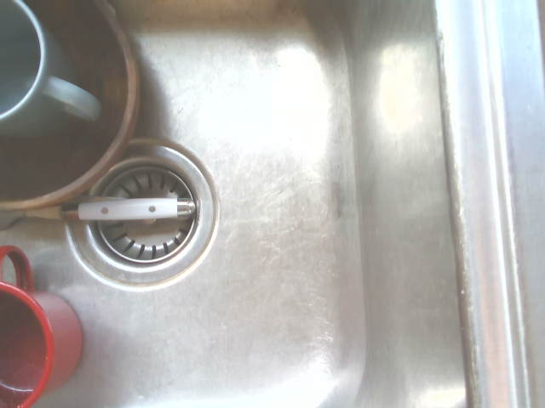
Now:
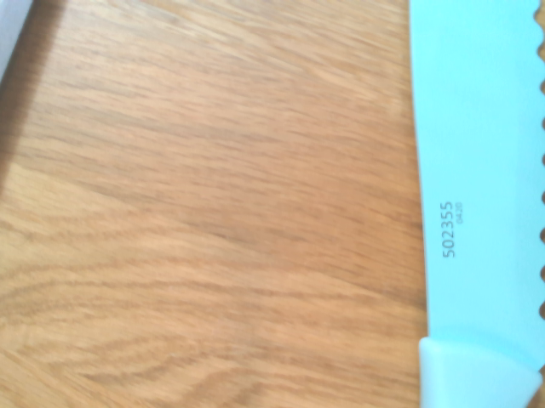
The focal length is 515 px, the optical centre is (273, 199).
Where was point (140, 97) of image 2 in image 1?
out of view
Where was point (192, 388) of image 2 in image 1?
out of view
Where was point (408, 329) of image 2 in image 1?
out of view
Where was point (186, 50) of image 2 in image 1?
out of view
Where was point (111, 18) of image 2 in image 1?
out of view
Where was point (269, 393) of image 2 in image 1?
out of view
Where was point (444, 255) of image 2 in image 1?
out of view
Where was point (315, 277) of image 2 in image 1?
out of view
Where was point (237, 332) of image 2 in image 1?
out of view
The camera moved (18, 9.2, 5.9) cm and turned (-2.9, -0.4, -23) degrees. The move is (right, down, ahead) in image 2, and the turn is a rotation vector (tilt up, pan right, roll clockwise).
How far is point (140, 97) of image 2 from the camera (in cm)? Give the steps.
Same point in image 1: out of view, so can't triangulate
Estimated depth ≈ 15.0 cm
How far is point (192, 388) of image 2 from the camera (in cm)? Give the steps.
Same point in image 1: out of view, so can't triangulate
Estimated depth ≈ 14.8 cm
